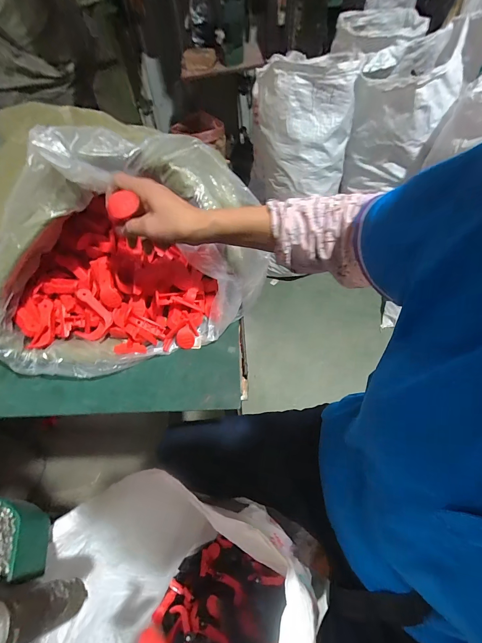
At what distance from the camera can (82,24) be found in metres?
1.18

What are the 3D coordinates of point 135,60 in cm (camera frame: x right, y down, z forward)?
(-39.4, -96.5, 128.5)

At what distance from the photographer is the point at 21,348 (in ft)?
1.53

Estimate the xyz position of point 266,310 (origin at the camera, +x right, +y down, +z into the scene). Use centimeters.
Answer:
(12.8, -3.4, 148.1)

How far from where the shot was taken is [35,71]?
4.344 ft

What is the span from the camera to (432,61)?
1.45 meters

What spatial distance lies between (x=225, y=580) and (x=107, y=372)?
58.1 cm

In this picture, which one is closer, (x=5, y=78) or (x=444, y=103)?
(x=444, y=103)

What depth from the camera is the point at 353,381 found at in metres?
1.30

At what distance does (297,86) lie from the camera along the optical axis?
1164 mm

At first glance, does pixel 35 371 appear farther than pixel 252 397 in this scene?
No

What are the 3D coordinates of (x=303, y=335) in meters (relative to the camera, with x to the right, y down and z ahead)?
(0.287, 0.080, 1.340)

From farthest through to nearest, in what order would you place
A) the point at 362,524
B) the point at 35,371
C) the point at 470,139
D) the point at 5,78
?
the point at 5,78 → the point at 470,139 → the point at 35,371 → the point at 362,524

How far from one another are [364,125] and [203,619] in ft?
5.92

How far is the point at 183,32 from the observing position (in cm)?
118.7

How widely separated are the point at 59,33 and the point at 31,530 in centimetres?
159.8

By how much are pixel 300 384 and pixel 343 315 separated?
36.1cm

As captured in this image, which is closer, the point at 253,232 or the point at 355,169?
the point at 253,232

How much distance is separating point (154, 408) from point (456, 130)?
4.036ft

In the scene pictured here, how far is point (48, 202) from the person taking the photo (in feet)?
1.29

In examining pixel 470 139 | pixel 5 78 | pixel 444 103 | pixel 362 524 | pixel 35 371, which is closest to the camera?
pixel 362 524

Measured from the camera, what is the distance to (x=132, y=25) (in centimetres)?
117.0

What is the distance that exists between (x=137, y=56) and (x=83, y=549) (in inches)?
62.47
